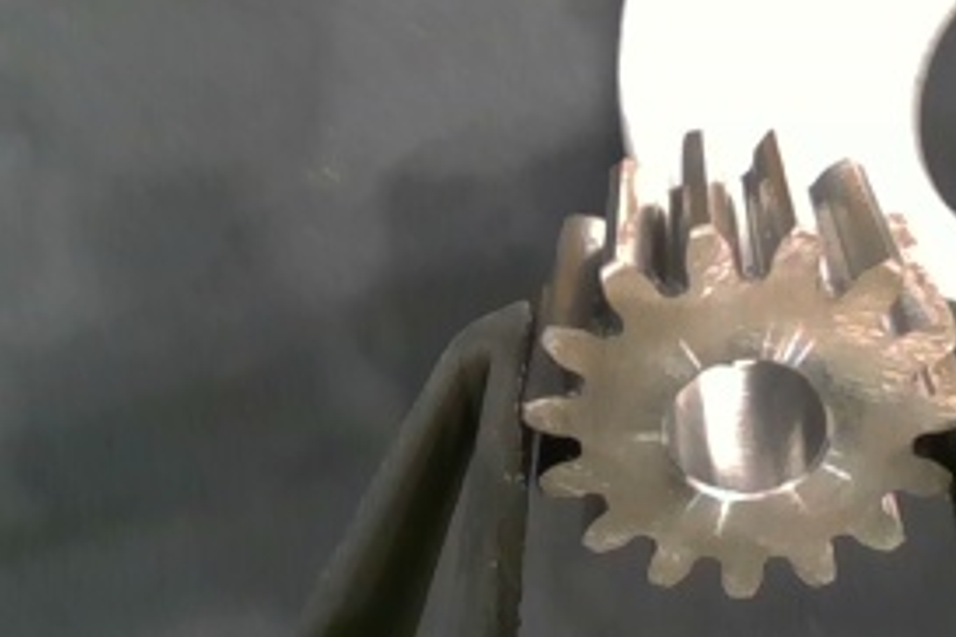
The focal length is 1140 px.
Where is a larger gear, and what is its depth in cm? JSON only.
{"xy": [744, 323], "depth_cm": 9.8}
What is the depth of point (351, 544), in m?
0.087
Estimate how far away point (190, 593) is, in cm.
23.9
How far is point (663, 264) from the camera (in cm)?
10.3
